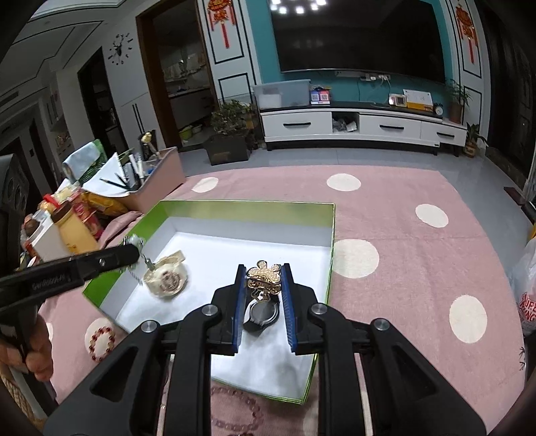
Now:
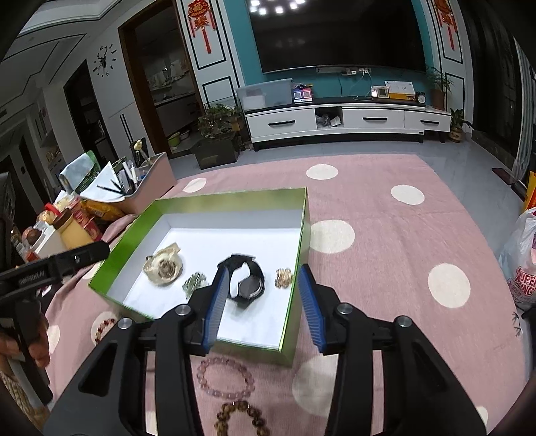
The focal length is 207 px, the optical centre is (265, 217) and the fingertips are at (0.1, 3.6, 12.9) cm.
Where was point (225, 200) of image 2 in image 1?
[239, 208]
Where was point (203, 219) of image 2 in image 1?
[213, 226]
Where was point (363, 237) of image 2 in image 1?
[387, 261]
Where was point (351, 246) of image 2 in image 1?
[375, 271]
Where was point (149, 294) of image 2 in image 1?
[149, 307]
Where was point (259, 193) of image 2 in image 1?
[280, 204]
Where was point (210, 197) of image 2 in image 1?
[222, 203]
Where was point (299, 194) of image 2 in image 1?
[326, 211]
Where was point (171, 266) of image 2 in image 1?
[175, 278]
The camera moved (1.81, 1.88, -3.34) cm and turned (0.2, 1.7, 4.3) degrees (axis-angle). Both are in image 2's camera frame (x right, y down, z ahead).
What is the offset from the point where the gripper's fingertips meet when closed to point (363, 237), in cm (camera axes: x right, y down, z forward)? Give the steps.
Match in image 1: (387, 261)
Lens distortion: too large to triangulate
Estimated depth ≈ 27.2 cm
Right of the camera ≈ 14.0 cm
Down from the camera ≈ 2.8 cm
Offset = (right, down, depth) − fingertips = (14.0, 2.8, 27.2) − (0.1, 3.6, 12.9) = (13.9, -0.8, 14.3) cm
Between the fingers? no
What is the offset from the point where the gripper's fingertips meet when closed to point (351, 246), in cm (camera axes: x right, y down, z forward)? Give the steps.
Match in image 1: (375, 271)
Lens distortion: too large to triangulate
Estimated depth ≈ 26.5 cm
Right of the camera ≈ 11.9 cm
Down from the camera ≈ 4.0 cm
Offset = (right, down, depth) − fingertips = (11.9, 4.0, 26.5) − (0.1, 3.6, 12.9) = (11.8, 0.4, 13.6) cm
Between the fingers? no
